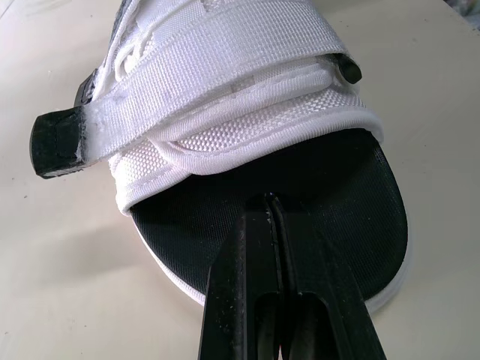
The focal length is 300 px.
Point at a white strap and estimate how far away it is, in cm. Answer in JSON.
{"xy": [247, 37], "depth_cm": 7.3}
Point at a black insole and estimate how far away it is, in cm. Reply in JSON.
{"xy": [337, 172], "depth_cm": 9.7}
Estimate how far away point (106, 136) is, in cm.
7.6
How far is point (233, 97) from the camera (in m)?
0.072
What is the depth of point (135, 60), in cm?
8.6
